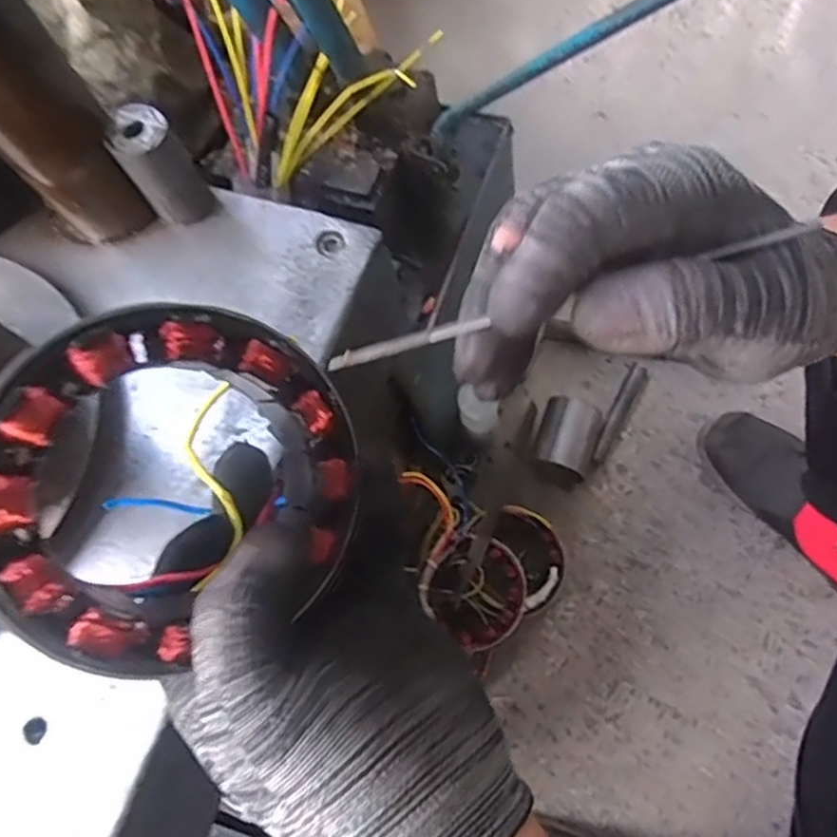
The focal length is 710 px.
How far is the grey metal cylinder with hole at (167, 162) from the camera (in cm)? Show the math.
Edges: (118, 106), (197, 222)
Real span ≈ 9.1 cm
Span in the image = √((197 - 118)² + (222 - 106)²) = 140 px
Depth = focal length · real span / span in the image = 710 · 9.1 / 140 = 46.1 cm
